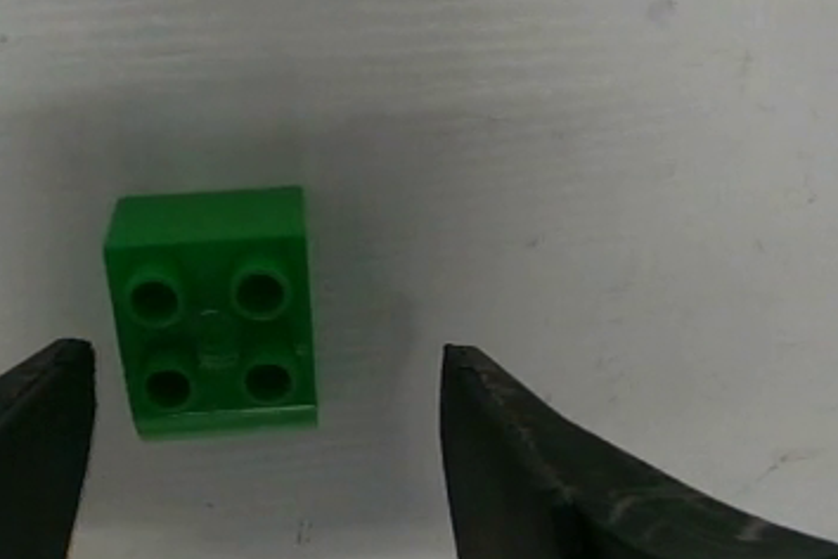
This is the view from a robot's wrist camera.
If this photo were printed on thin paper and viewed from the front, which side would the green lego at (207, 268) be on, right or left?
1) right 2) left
2
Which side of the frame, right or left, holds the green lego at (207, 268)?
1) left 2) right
1
